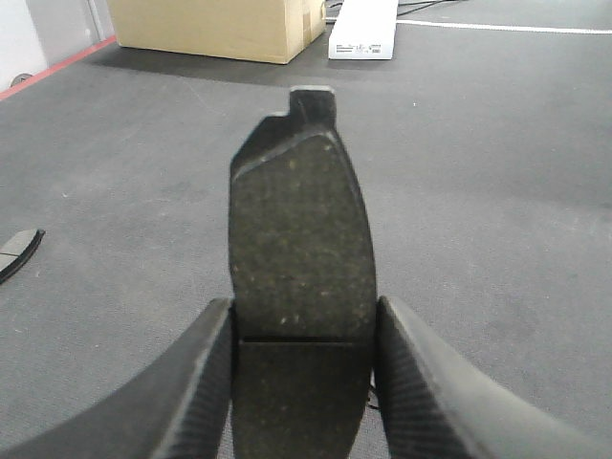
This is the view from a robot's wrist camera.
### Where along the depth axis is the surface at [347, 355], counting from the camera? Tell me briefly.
Depth: 88 mm.

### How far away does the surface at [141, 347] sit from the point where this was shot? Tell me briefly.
Looks like 455 mm.

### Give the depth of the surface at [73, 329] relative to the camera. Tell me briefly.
The surface at [73, 329] sits about 476 mm away.

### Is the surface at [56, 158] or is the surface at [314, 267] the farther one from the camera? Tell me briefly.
The surface at [56, 158] is the farther one.

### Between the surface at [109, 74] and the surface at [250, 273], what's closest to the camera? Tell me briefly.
The surface at [250, 273], it seems.

